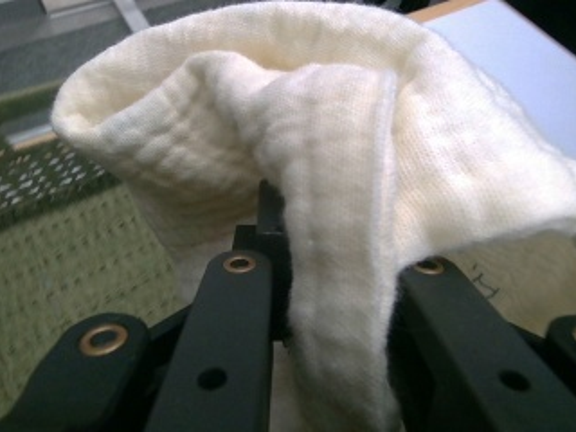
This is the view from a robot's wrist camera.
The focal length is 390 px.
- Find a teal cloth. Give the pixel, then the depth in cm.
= not in frame
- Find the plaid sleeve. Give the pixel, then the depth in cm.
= plaid sleeve not visible
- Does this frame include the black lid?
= no
